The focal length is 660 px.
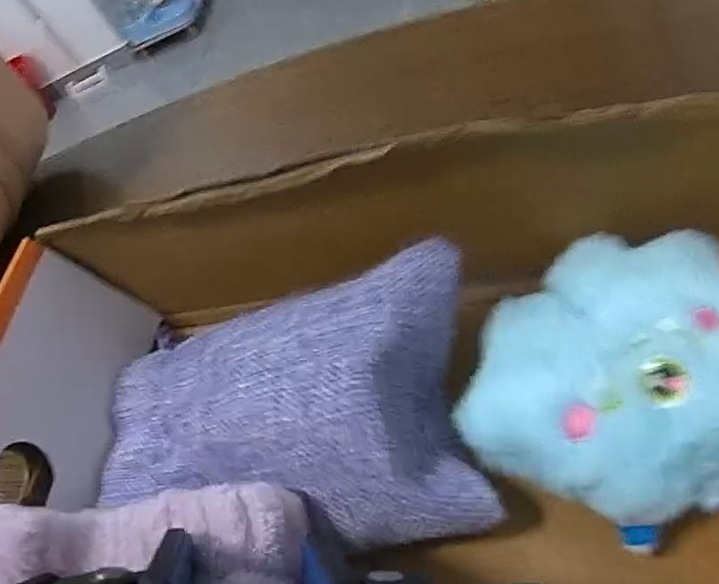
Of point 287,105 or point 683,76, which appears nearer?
point 683,76

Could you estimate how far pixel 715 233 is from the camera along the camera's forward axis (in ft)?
0.60

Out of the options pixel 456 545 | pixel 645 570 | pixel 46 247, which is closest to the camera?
pixel 645 570

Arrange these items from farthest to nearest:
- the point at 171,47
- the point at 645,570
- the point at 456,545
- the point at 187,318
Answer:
1. the point at 171,47
2. the point at 187,318
3. the point at 456,545
4. the point at 645,570

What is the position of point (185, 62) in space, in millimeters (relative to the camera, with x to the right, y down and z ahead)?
(-616, -882, 2320)

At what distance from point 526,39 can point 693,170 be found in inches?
7.09

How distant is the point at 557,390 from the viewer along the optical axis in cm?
16.0

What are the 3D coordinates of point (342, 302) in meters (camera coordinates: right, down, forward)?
(-0.005, 0.003, 0.191)

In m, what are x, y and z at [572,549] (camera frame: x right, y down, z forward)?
(0.061, 0.067, 0.164)

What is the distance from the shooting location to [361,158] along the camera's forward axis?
0.640ft

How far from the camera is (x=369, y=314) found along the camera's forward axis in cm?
18.3

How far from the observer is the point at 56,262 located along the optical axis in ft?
0.78

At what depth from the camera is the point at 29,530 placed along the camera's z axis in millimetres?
160

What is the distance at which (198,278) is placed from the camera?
0.24 m

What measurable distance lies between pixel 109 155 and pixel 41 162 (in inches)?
3.24

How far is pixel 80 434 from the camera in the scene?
0.23 meters

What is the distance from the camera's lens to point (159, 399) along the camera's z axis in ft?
0.73

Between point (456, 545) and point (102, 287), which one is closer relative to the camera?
point (456, 545)

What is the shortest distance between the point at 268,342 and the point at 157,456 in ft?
0.19

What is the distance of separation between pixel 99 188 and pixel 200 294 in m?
0.18

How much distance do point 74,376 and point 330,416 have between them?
0.373ft

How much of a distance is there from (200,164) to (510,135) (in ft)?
0.72

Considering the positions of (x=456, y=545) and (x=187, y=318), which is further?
(x=187, y=318)
